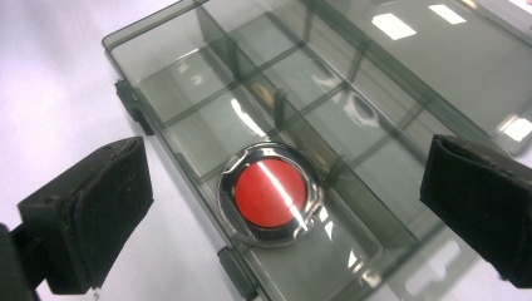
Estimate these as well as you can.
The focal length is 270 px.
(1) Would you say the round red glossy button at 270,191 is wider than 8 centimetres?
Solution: no
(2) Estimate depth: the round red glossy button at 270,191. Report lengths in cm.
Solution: 15.8 centimetres
